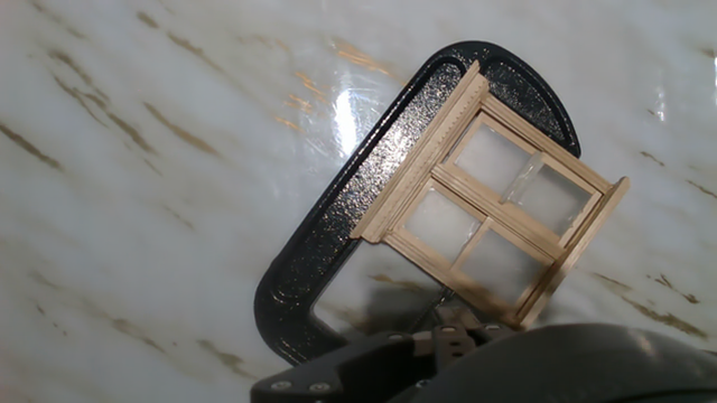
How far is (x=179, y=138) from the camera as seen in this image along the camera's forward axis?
15.98 inches

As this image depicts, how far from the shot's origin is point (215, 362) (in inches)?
15.98

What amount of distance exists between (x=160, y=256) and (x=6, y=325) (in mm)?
134

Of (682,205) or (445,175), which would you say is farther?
(682,205)

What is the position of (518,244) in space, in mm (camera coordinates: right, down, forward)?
(115, 31, 383)

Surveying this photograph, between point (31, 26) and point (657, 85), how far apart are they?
1.650 feet

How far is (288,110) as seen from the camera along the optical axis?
407 mm

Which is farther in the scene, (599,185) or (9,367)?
(9,367)

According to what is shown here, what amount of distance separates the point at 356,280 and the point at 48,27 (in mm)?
318

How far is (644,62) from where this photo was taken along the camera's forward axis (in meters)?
0.41

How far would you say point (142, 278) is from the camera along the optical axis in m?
0.41

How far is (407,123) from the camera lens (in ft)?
1.30

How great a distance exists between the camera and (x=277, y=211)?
0.41 metres

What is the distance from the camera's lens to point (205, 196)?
40.6cm

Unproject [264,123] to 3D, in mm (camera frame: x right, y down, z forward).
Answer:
(-81, -64, 407)

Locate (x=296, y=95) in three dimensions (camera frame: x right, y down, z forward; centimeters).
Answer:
(-5.6, -8.7, 40.7)

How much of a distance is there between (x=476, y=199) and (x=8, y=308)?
37.8cm

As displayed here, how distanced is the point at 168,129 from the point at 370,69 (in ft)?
0.55

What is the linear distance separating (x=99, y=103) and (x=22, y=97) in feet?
0.20

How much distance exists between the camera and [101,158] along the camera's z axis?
0.40 m
